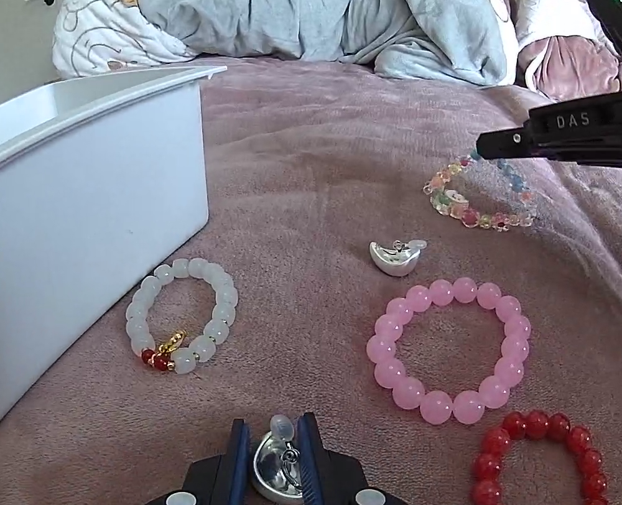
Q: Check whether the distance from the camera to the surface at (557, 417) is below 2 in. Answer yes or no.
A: no
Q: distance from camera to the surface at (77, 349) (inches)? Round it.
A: 6 in
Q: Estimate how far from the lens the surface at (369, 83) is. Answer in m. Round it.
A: 0.59 m
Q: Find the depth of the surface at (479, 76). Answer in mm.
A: 643 mm
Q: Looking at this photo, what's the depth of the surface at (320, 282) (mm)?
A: 183 mm
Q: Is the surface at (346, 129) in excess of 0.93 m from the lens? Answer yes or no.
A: no
